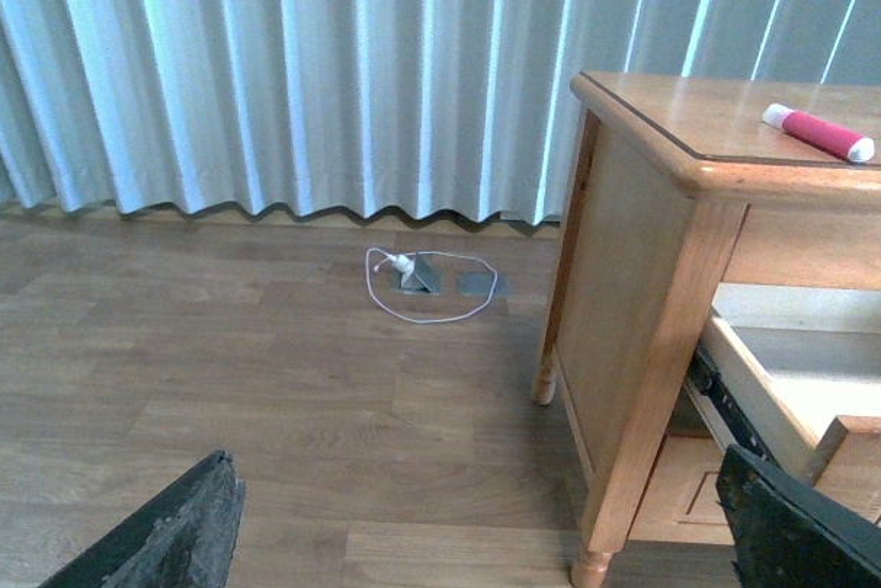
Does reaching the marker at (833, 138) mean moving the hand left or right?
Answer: right
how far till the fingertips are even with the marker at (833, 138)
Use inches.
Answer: 13.4
